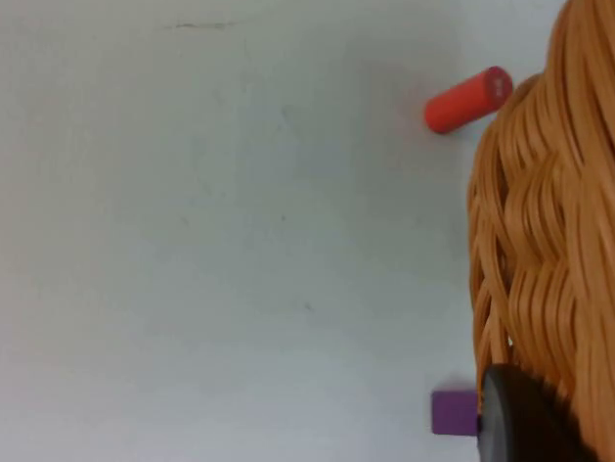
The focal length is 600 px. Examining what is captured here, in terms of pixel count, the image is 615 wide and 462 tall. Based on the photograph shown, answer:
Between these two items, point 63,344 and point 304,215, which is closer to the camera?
point 63,344

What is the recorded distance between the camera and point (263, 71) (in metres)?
0.39

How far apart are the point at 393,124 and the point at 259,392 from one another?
211mm

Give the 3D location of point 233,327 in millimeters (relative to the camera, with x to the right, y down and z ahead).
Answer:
(-44, 57, 356)

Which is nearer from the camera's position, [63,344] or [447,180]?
[63,344]

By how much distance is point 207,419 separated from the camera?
1.122 feet

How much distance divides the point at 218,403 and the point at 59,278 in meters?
0.11

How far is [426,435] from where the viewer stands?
41.0cm

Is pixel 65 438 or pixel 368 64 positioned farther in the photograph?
pixel 368 64

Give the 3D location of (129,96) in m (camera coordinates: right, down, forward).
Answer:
(-0.102, -0.077, 0.349)

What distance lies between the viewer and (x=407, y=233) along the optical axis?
42.7 centimetres

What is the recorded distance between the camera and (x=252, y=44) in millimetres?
392

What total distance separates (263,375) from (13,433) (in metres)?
0.14

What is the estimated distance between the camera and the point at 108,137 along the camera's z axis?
339 millimetres

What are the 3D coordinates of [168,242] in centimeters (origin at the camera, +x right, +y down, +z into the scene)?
(-8.0, 0.6, 34.6)

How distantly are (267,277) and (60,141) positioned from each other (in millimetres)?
140

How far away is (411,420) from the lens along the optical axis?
0.41m

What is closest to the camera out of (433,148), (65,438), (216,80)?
(65,438)

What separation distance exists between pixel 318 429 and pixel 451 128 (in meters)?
0.24

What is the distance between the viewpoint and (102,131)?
1.110ft

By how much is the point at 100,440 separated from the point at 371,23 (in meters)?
0.33

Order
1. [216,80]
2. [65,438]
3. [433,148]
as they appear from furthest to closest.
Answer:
[433,148] > [216,80] > [65,438]

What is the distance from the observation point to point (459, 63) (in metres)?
0.47
